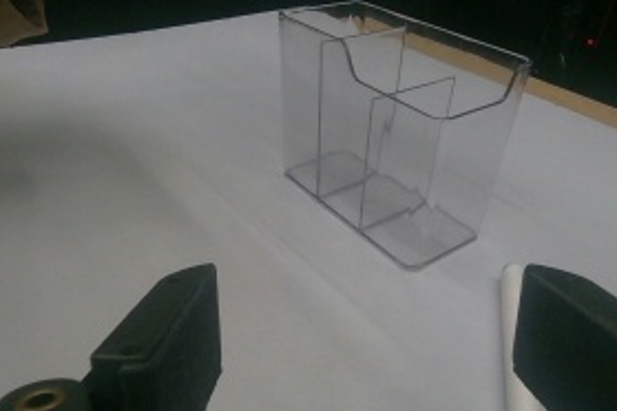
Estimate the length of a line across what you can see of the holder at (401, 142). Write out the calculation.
Physical size: about 13.0 cm
Edges: (283, 101), (497, 172)
Size in the image = sqrt((497 - 283)^2 + (172 - 101)^2) = 225 px
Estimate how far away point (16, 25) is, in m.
0.275
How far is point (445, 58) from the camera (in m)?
0.256
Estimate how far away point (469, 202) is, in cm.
25.2
